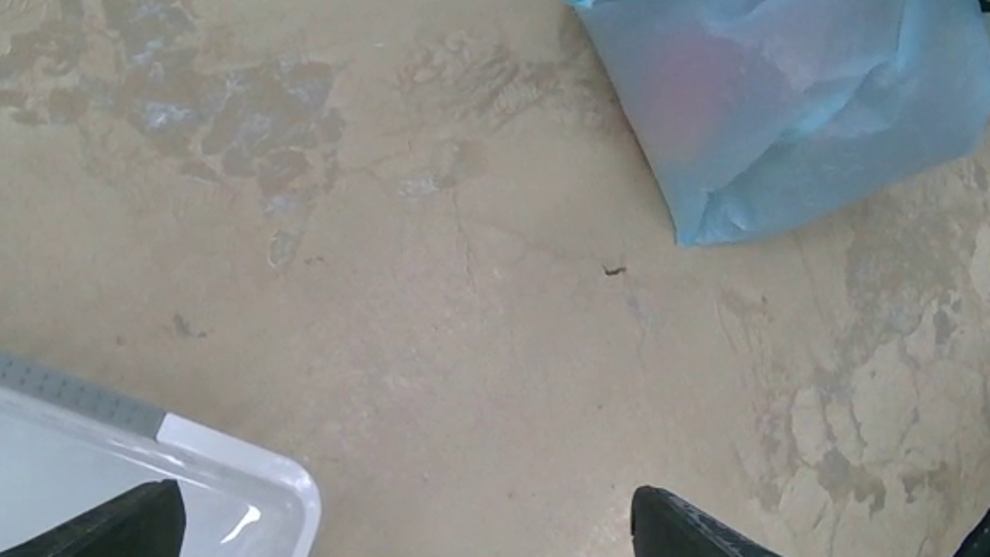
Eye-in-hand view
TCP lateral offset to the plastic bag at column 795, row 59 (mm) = 168 to the right
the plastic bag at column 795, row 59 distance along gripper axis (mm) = 254
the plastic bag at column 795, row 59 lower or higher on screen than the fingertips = higher
